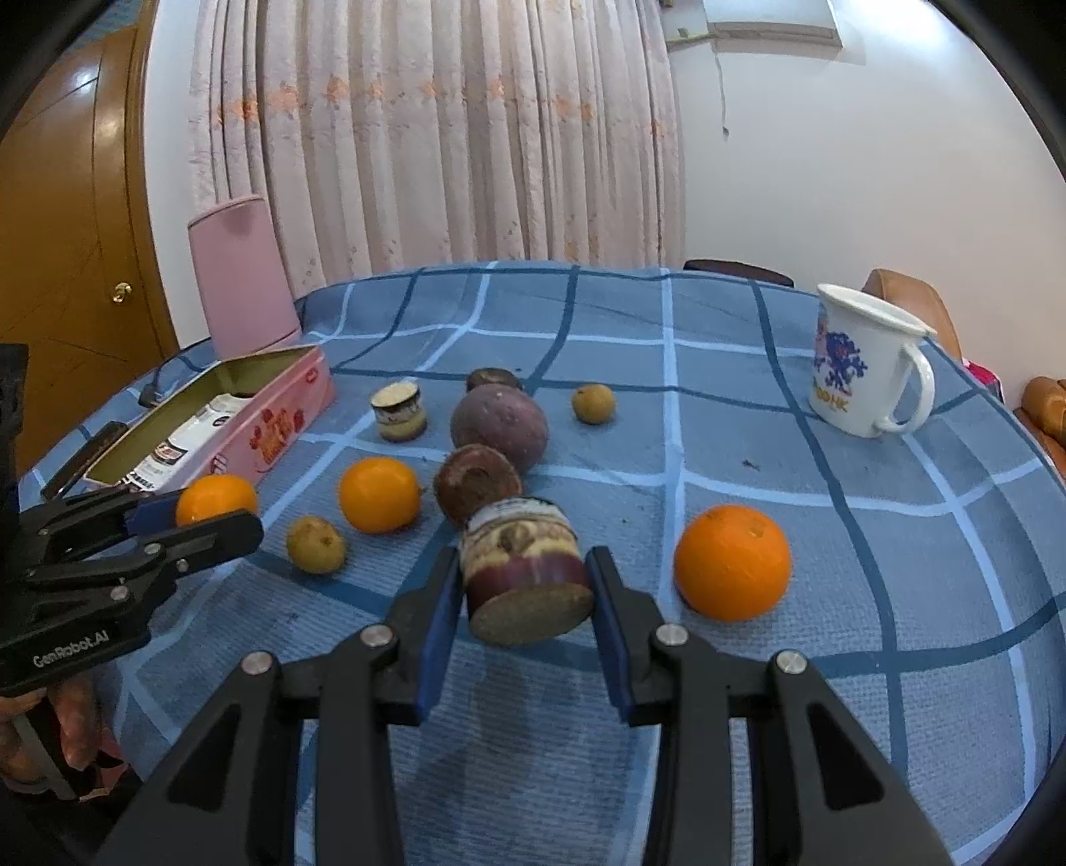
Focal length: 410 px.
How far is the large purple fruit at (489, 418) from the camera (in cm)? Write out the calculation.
Physical span ≈ 4.9 cm
Edges: (456, 405), (547, 442)
Apparent span = √((547 - 456)² + (442 - 405)²) = 98 px
Distance from the camera = focal length · physical span / apparent span = 410 · 4.9 / 98 = 20.5 cm
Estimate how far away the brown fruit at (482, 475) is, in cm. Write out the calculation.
Physical span ≈ 3.6 cm
Edges: (437, 502), (508, 460)
Apparent span = √((508 - 437)² + (502 - 460)²) = 82 px
Distance from the camera = focal length · physical span / apparent span = 410 · 3.6 / 82 = 18.0 cm
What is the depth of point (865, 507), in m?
0.17
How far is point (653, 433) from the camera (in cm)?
23.7
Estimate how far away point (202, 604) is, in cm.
14.7
